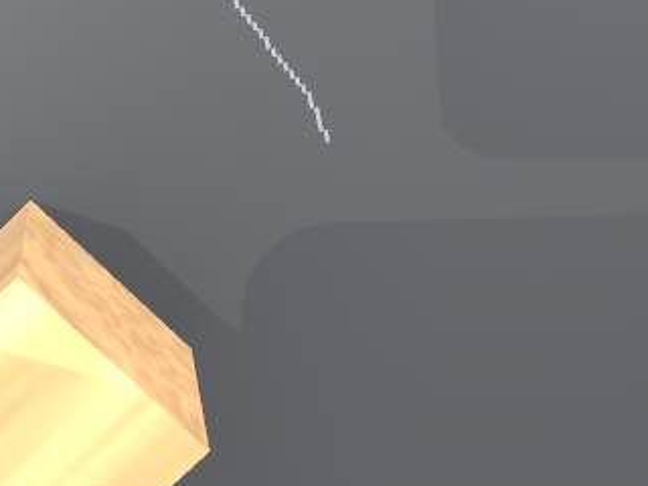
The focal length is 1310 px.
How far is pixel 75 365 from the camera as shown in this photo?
0.468 ft

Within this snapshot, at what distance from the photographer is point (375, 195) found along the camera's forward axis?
0.174m

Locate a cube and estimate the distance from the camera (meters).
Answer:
[27,412], 0.144 meters

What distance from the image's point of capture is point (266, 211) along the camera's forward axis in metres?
0.172

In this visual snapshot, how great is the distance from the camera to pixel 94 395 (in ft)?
0.473

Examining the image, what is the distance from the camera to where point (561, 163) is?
0.581 ft
